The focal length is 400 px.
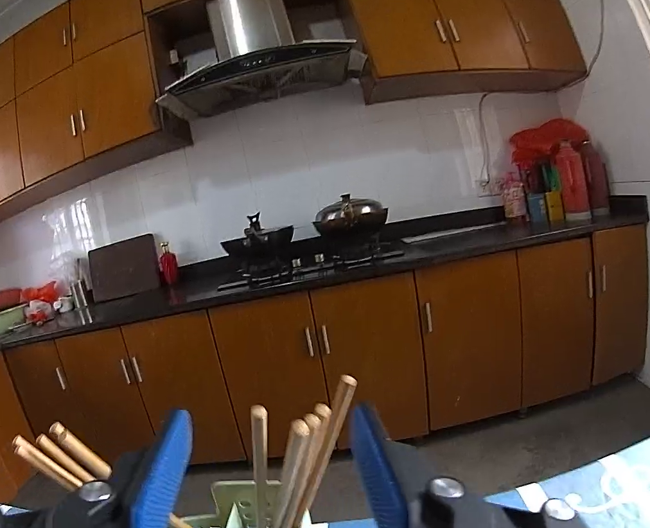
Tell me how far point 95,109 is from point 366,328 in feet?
5.003

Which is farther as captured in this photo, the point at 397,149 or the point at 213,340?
the point at 397,149

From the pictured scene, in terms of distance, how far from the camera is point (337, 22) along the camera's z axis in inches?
71.82

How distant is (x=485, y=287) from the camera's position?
138.7 centimetres

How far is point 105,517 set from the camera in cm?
6.8

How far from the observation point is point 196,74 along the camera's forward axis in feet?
4.596

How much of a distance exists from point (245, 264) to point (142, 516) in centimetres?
164.3

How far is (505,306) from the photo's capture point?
139.5 centimetres

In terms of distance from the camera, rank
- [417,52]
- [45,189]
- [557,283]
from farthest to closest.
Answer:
[45,189] → [417,52] → [557,283]

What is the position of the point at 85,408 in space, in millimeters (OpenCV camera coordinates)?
(-1064, 629, 1456)

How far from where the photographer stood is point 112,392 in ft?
4.733

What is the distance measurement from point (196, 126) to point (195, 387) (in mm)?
1296

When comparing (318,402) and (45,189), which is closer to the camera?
(318,402)

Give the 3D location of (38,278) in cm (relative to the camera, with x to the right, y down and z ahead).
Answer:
(-175.3, 3.9, 198.7)

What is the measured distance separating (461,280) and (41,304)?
214.6 cm

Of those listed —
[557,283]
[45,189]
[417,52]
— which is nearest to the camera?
[557,283]

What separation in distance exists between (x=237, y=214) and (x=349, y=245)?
0.628 meters

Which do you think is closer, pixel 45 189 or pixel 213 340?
pixel 213 340

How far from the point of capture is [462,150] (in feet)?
6.199

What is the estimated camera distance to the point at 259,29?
1.528 metres

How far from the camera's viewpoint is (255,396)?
1440 millimetres

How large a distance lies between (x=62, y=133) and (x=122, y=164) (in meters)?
0.368

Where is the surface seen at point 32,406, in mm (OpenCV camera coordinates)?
(-1428, 669, 1466)
